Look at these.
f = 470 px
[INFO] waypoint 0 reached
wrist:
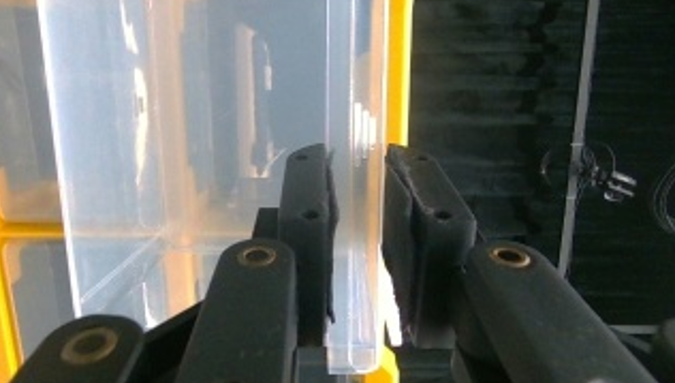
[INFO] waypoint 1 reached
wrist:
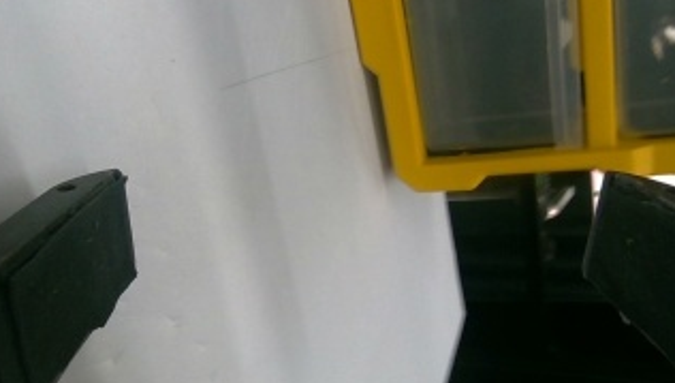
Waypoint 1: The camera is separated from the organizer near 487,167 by 0.25 m.
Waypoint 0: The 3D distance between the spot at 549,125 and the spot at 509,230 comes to 0.50 m.
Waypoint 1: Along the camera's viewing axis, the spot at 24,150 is 0.09 m out.
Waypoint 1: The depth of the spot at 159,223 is 0.12 m.
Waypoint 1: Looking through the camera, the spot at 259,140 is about 0.16 m away.
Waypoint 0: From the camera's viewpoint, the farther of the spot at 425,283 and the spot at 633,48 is the spot at 633,48.
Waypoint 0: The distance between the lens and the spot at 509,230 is 2.13 m.
